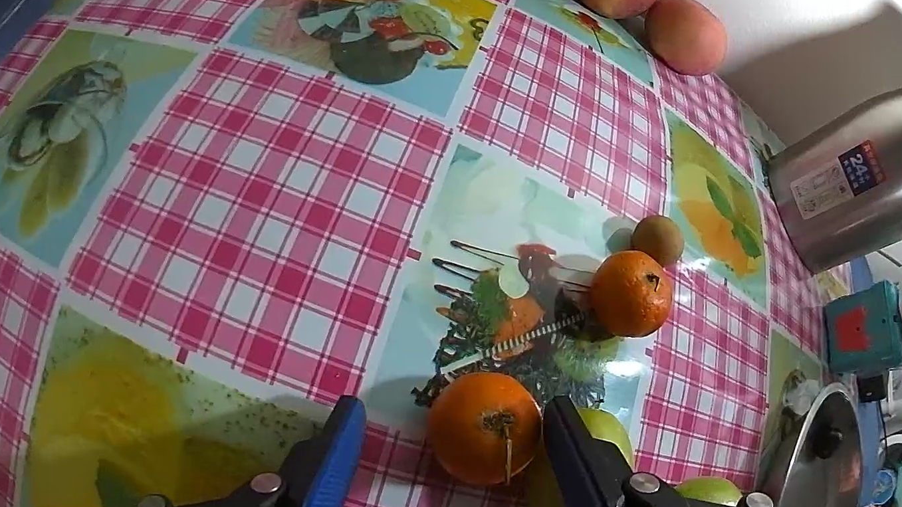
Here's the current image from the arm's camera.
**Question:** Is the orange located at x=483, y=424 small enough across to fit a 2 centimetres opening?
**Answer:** no

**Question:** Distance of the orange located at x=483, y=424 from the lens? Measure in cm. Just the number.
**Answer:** 11.3

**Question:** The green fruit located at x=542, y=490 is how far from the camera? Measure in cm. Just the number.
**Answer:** 12.2

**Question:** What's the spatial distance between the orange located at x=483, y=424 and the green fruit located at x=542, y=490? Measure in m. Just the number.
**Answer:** 0.036

